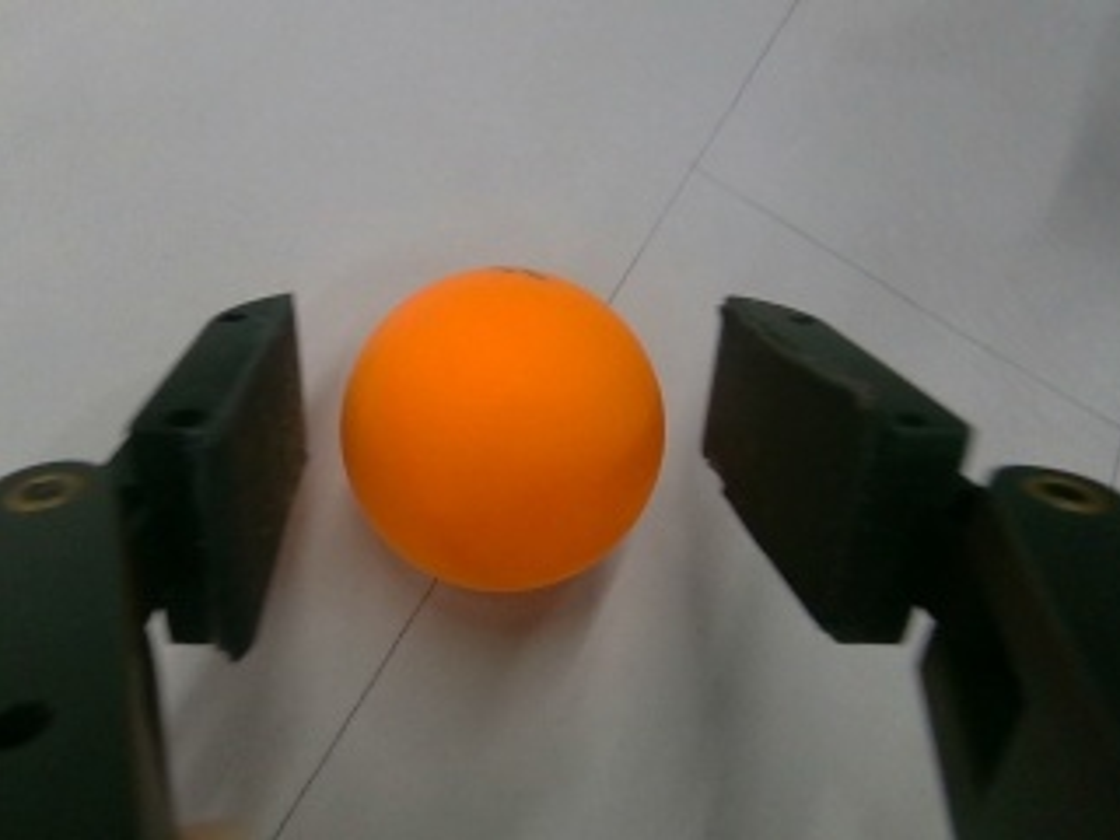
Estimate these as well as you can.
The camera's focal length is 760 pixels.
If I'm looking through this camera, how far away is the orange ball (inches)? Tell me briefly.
Depth: 3.1 inches.

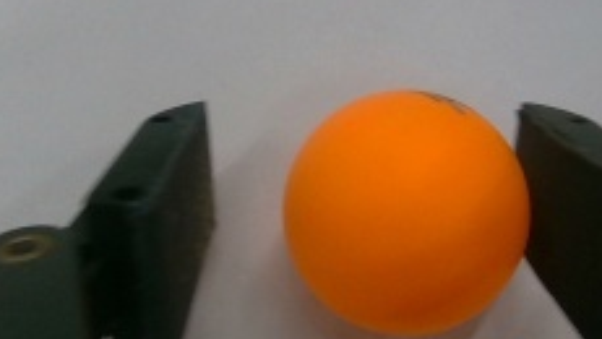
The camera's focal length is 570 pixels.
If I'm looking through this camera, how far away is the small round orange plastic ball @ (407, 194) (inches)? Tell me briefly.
Depth: 3.0 inches.

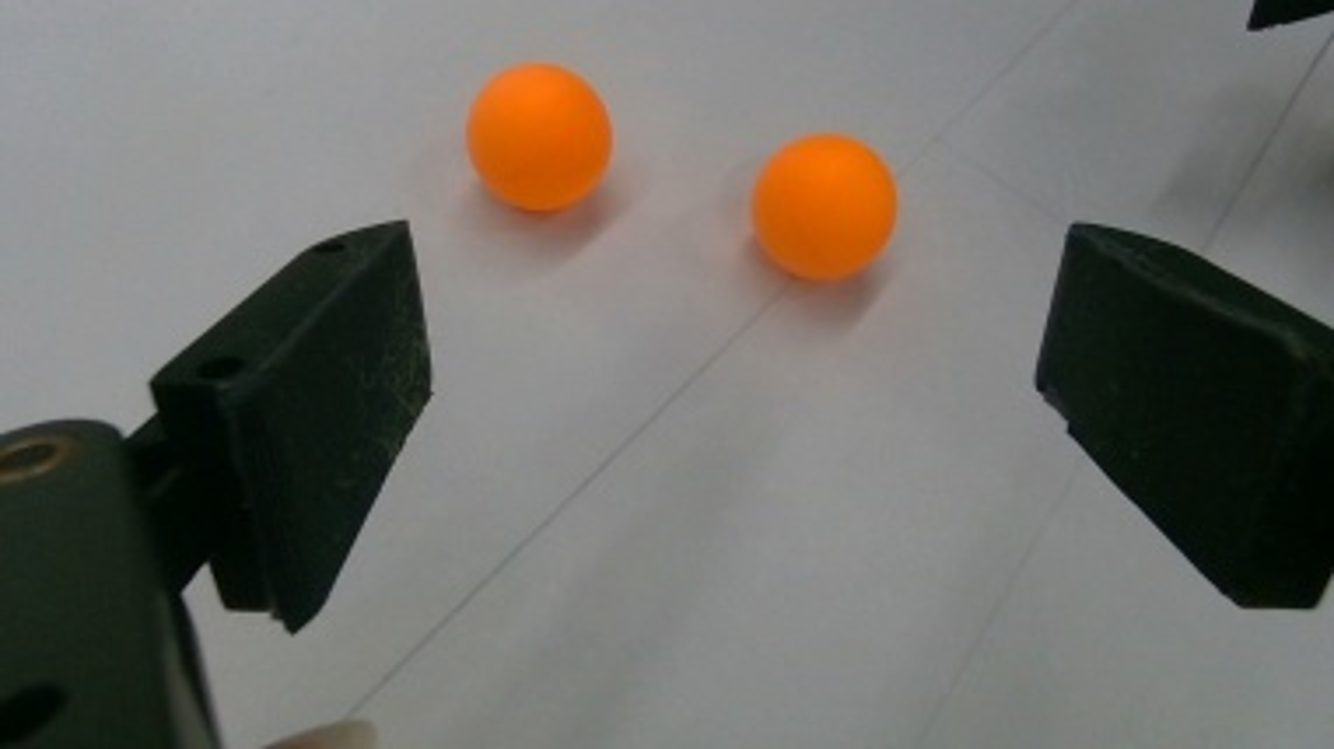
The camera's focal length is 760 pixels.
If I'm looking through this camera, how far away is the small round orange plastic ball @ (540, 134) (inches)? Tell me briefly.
Depth: 7.7 inches.

